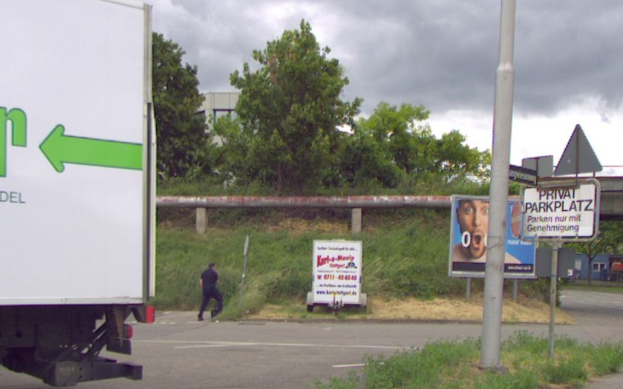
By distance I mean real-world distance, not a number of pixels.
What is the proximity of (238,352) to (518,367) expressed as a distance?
4.42m

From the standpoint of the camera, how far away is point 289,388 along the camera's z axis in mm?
8022

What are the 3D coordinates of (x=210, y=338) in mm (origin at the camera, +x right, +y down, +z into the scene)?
(-1992, 2739, 14265)

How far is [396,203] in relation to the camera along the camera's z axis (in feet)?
108

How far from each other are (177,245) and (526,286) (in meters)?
14.1

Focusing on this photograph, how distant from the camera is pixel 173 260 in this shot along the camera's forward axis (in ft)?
95.1

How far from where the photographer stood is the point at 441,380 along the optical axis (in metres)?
7.72

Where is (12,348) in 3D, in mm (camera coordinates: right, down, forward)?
(-3093, 1527, 7302)

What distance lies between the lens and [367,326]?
62.4 ft

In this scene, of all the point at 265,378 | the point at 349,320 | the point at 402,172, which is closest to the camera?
the point at 265,378

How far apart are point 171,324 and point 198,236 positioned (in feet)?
42.6

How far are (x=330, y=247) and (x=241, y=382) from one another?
1479 cm

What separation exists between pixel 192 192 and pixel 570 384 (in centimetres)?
2726

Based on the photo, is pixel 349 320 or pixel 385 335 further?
pixel 349 320

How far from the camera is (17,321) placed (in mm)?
6508

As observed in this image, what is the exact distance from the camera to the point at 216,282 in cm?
2196

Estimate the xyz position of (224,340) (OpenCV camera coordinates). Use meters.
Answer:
(-1.68, 2.71, 13.96)

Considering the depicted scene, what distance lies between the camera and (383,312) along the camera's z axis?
75.6ft

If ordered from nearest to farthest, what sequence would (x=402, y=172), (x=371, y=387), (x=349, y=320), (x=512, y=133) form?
(x=371, y=387)
(x=512, y=133)
(x=349, y=320)
(x=402, y=172)

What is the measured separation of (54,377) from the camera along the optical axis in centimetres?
636

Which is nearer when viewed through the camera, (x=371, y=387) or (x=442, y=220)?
(x=371, y=387)

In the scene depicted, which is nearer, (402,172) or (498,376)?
(498,376)

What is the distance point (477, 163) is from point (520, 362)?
1505 inches
